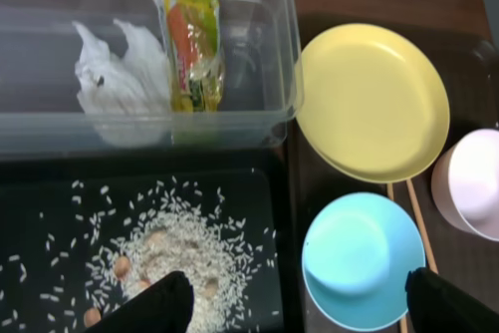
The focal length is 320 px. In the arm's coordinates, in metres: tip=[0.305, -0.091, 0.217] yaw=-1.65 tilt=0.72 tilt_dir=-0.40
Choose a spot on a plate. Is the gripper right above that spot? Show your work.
Plate: pixel (372, 118)
Where the gripper would land: (231, 257)
Error right in the image: about 0.149 m
Error up in the image: about 0.152 m
Image right, in the arm's axes = (cos(yaw), sin(yaw)) = (cos(-1.65), sin(-1.65)) = (-0.079, -0.997)
Image up, in the arm's axes = (-sin(yaw), cos(yaw)) = (0.997, -0.079)
Move = error right * image right + error up * image up = 0.149 * (-0.079, -0.997) + 0.152 * (0.997, -0.079) = (0.140, -0.161) m
Goal = tip + move = (0.305, -0.091) + (0.140, -0.161) = (0.445, -0.252) m
Distance to move = sqrt(0.140^2 + (-0.161)^2) = 0.213 m
Lined up (within 0.02 m)? 0.213 >= 0.02, so no
